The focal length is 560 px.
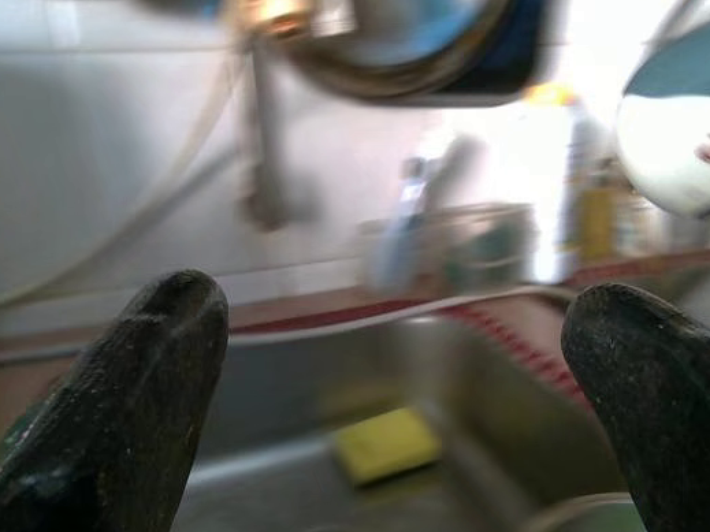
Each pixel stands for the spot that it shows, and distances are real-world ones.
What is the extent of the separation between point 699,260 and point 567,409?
17.35 inches

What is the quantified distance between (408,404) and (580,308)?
558mm

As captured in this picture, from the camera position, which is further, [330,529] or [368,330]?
[368,330]

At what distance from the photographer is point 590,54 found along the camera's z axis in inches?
27.53

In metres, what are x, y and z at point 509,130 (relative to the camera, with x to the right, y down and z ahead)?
(0.187, -0.164, 0.663)

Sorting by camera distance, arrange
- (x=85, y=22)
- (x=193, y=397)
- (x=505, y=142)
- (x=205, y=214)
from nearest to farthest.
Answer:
1. (x=193, y=397)
2. (x=85, y=22)
3. (x=205, y=214)
4. (x=505, y=142)

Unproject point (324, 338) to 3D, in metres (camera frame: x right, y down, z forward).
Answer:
(-0.032, 0.075, 0.576)

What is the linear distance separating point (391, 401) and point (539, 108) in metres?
0.37

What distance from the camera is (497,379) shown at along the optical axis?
1.759 ft

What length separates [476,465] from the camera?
1.848 ft

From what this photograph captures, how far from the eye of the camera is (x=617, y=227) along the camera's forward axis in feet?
2.48

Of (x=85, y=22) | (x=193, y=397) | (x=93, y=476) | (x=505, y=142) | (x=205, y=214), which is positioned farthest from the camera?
(x=505, y=142)

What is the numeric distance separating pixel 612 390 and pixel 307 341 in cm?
49.5

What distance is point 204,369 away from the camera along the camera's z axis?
9.2cm

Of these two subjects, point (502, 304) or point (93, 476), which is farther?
point (502, 304)

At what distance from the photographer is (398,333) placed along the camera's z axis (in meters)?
0.60

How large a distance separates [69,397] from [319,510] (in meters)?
0.53

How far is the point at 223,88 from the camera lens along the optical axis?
1.835 feet

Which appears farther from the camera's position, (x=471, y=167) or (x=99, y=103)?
(x=471, y=167)

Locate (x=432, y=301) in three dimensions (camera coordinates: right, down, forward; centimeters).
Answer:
(8.6, 3.9, 61.0)

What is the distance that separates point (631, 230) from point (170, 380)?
776mm

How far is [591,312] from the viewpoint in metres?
0.09

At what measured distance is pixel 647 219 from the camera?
725 mm
